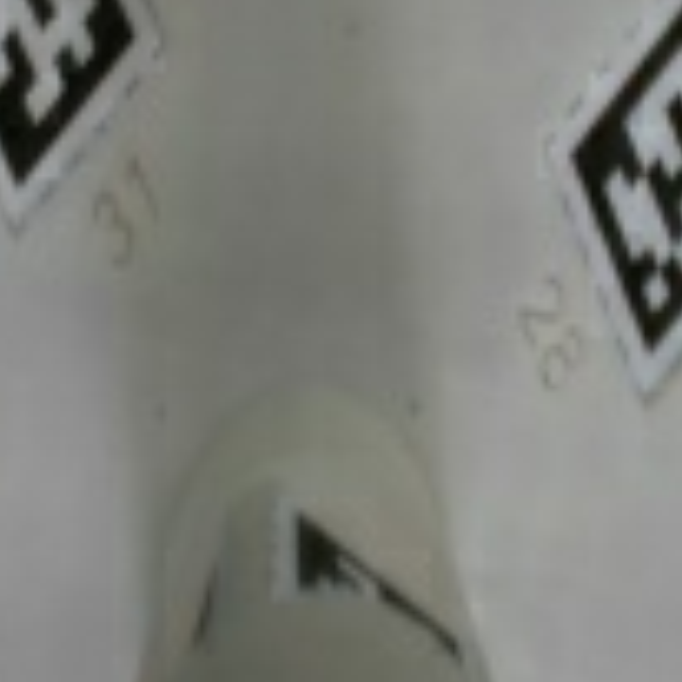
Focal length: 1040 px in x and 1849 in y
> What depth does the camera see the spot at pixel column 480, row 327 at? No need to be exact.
0.15 metres
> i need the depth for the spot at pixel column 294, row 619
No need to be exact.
0.09 metres
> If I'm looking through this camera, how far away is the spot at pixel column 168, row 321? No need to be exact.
0.14 metres
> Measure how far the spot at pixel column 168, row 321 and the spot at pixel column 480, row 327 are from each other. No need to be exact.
0.04 metres
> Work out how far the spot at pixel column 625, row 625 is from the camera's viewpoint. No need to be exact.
0.15 metres
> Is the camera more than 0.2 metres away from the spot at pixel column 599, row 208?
no
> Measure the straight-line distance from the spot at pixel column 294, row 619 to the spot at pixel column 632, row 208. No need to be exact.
0.08 metres
